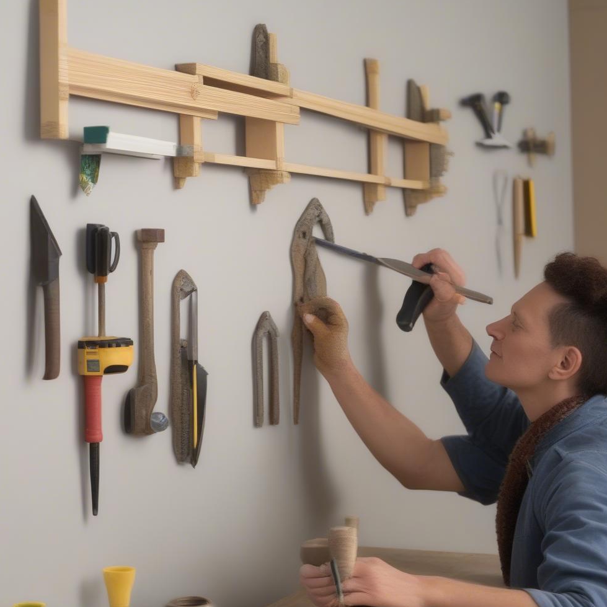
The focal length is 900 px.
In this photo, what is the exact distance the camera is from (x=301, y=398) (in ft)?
6.86

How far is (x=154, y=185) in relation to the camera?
5.55 feet

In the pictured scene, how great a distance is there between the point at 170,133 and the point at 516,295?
5.44 feet

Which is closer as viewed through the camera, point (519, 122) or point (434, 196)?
point (434, 196)

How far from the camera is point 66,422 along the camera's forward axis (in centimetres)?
154

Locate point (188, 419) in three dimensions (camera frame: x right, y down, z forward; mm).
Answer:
(-225, 226, 1754)

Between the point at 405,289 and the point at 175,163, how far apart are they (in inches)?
36.1

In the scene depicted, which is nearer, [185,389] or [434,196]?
[185,389]

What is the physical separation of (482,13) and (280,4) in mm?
1063

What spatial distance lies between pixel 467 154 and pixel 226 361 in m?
1.26

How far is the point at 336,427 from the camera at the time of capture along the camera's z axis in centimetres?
220

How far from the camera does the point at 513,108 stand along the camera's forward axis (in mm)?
3044

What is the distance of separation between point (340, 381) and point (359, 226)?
43cm

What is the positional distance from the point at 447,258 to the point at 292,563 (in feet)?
2.64

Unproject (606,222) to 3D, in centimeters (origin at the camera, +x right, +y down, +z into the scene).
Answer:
(117, -31, 348)

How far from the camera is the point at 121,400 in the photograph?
64.2 inches

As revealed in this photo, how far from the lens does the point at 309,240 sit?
2.08m

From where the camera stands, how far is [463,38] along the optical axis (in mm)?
2735

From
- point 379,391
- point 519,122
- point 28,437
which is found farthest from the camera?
point 519,122

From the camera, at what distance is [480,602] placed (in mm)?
1552

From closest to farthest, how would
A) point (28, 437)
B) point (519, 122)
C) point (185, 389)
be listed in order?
point (28, 437), point (185, 389), point (519, 122)

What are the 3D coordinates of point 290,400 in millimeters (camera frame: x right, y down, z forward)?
(-30, 222, 2046)

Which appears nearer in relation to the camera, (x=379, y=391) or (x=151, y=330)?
(x=151, y=330)
